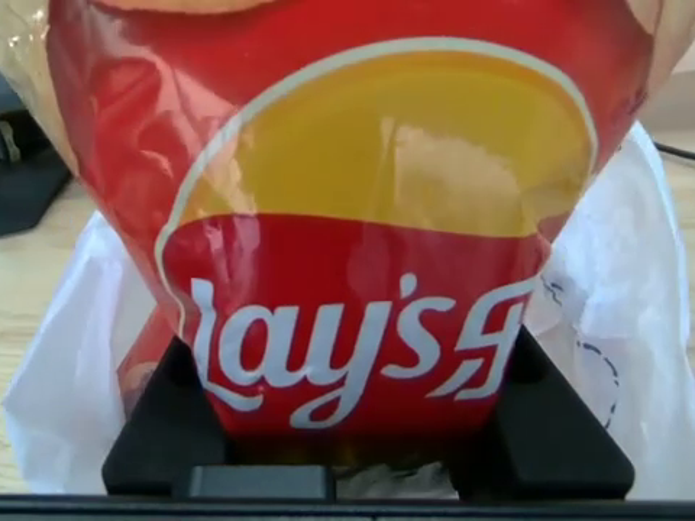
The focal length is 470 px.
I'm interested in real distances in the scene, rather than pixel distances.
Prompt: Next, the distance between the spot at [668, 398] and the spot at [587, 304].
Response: 2.0 inches

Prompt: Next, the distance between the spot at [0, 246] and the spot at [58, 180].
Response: 4.9 inches

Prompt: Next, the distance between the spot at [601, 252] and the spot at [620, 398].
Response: 2.7 inches

